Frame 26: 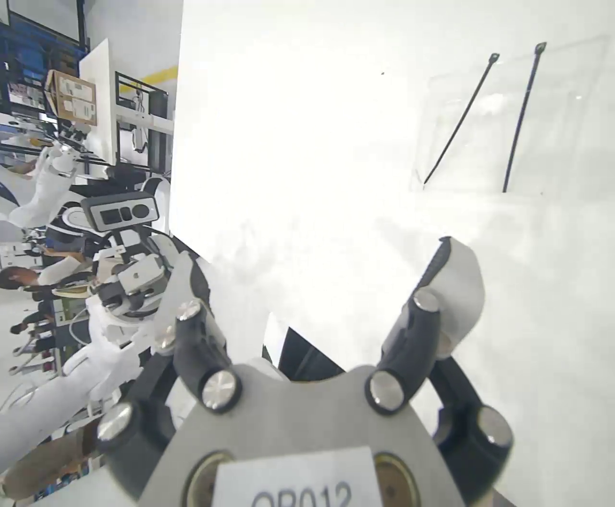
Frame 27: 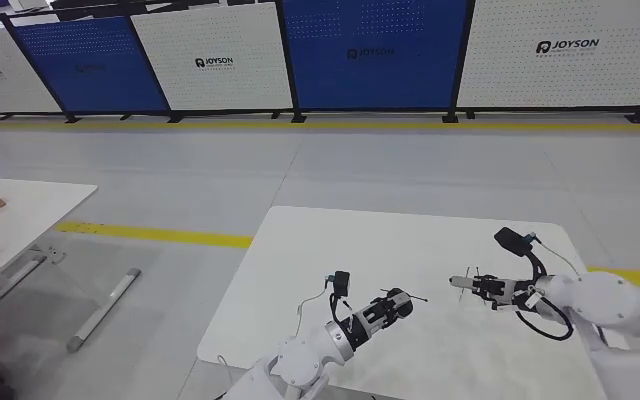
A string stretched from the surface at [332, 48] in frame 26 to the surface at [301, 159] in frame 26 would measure 13.6 centimetres.
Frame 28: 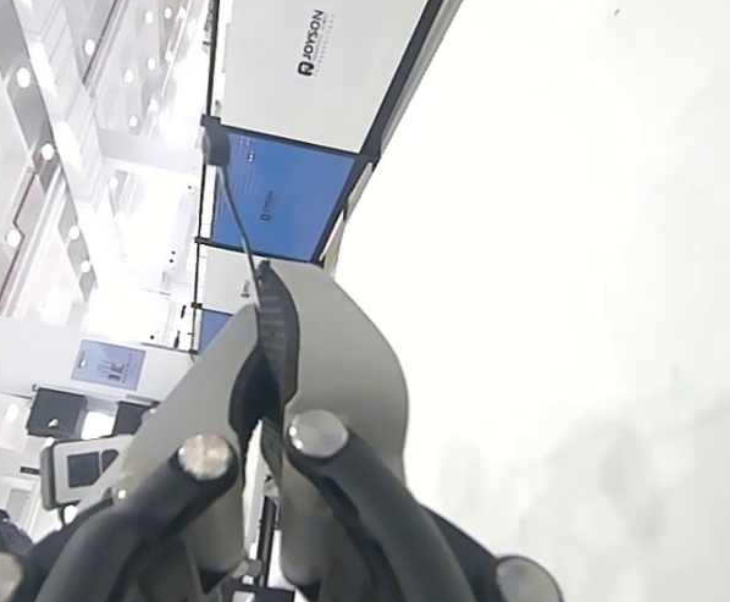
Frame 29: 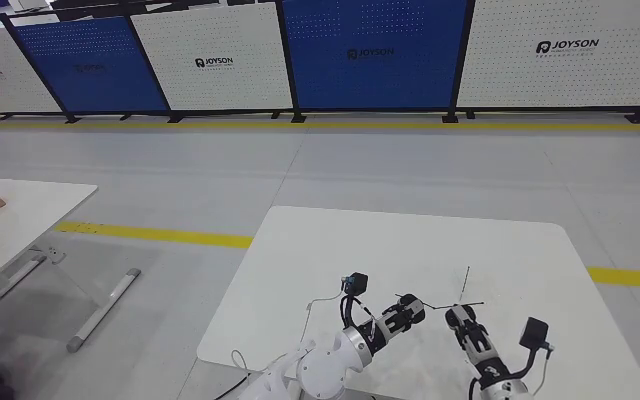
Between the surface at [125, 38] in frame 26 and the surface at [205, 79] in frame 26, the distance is 310.9 centimetres.
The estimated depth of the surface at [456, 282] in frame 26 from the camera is 8.3 centimetres.
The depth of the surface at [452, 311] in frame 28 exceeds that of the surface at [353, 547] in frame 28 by 30.2 centimetres.
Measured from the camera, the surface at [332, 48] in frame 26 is 26.3 centimetres away.
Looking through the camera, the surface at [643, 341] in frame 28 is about 21.8 centimetres away.
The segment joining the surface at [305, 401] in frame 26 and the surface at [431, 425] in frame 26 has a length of 25.0 centimetres.
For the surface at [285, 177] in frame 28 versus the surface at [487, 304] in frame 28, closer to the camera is the surface at [487, 304] in frame 28.
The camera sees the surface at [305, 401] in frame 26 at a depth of 6.1 centimetres.
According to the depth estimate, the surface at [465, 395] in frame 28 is 34.2 centimetres from the camera.
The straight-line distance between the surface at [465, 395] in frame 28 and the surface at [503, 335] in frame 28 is 5.0 centimetres.
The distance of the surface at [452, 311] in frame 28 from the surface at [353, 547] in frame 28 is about 30.9 centimetres.
